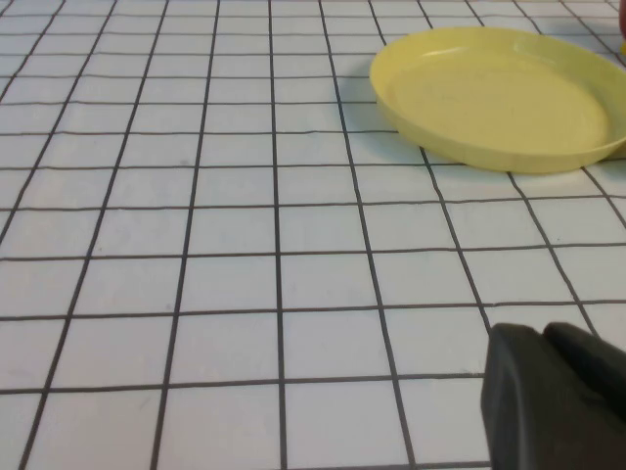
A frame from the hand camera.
**What's the distance to the yellow plate at x=499, y=98 from the camera position? A rough figure will do.**
That's 44 centimetres.

**Pixel x=245, y=74 vs pixel x=421, y=320: is the first one nearer the camera? Write 1 for yes and 0 for no.**
0

**Kindly provide the distance between pixel x=245, y=74 and the yellow plate at x=499, y=98. A rough figure will do.**
About 20 centimetres apart.

**From the camera, how far is pixel x=498, y=98? A rough figure will do.**
I'd say 44 centimetres.

**Could you estimate how far pixel x=440, y=278 is from the camera? A rough figure will do.**
Somewhere near 31 centimetres.

**depth from camera for pixel x=466, y=182
A rough figure will do.**
37 centimetres, roughly.

**Is pixel x=483, y=446 located more distant from the camera compared to pixel x=200, y=271? Write 1 for yes and 0 for no.**
0

